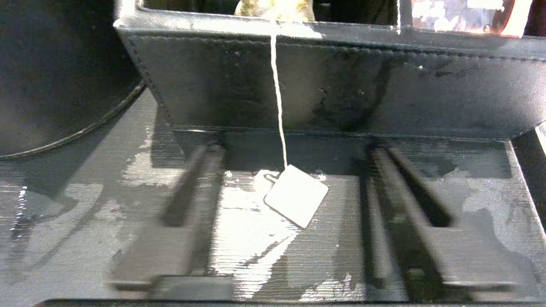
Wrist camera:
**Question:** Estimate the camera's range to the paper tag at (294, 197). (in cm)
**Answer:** The camera is 12.1 centimetres from the paper tag at (294, 197).

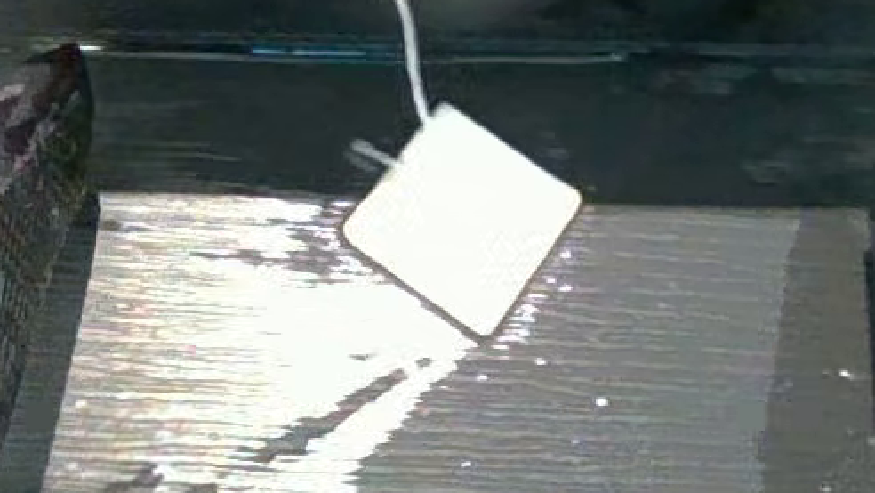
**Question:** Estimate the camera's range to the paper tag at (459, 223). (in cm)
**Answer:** The camera is 13.7 centimetres from the paper tag at (459, 223).

